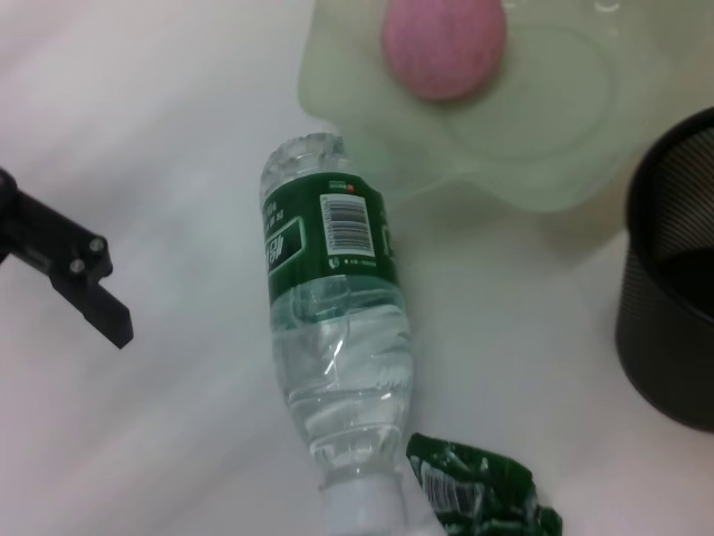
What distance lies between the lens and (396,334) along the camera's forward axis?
27.9cm

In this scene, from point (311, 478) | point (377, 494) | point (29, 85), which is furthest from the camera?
point (29, 85)

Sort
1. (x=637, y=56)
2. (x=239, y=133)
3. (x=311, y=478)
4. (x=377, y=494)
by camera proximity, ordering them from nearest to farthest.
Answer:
(x=377, y=494) < (x=311, y=478) < (x=637, y=56) < (x=239, y=133)

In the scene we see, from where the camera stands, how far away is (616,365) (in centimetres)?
29.2

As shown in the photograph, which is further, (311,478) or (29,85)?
(29,85)

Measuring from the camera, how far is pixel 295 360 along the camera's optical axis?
27.6cm

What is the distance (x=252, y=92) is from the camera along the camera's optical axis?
42.5 cm

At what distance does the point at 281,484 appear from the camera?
1.005 feet

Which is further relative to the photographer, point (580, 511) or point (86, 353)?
point (86, 353)

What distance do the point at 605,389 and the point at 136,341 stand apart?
9.28 inches

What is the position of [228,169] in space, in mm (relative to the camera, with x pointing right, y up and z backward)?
(-81, 59, -401)

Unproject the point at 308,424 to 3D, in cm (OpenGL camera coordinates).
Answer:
(-2.2, -6.2, -26.8)

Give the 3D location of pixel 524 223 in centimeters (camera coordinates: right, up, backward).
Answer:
(7.9, 2.3, -33.4)

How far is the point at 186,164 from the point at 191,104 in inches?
1.87

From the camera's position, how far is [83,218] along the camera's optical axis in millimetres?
413

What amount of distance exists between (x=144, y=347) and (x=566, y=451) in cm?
21.7

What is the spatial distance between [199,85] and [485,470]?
0.308 metres

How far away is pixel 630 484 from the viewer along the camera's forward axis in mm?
270

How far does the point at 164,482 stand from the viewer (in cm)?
32.1

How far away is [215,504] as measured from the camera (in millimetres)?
310

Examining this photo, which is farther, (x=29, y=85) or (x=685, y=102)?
(x=29, y=85)

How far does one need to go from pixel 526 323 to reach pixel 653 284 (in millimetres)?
111

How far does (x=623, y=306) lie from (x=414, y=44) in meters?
0.170
